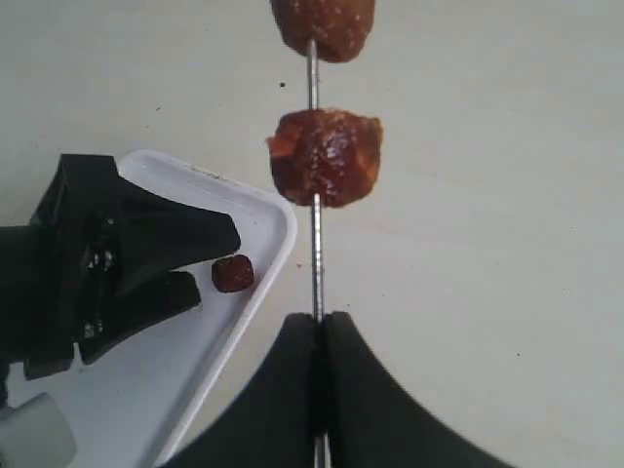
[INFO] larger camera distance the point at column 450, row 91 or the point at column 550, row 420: The point at column 450, row 91.
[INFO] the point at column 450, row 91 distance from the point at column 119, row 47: 14.3 in.
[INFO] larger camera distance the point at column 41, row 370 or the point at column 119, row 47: The point at column 119, row 47.
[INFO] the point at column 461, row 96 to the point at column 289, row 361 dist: 10.4 in.
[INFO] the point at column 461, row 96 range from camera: 12.3 in.
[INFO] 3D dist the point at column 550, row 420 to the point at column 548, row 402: 0.3 in.
